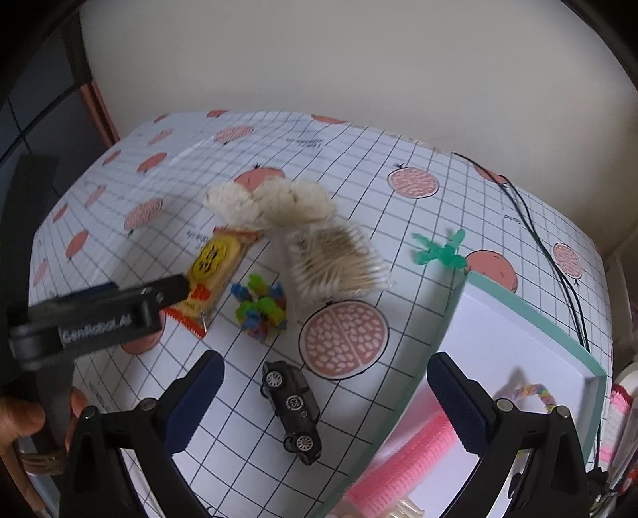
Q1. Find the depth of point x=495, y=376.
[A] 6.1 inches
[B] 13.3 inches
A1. A

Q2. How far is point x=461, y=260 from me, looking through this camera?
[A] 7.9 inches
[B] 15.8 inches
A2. A

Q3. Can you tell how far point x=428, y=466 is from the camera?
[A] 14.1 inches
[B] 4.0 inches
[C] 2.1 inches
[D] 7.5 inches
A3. B

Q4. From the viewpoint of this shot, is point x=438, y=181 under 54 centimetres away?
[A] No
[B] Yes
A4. B

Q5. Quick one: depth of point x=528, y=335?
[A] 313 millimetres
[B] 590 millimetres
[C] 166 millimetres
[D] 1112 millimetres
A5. C

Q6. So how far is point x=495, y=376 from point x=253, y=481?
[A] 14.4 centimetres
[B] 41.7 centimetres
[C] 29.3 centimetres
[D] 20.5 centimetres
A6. D

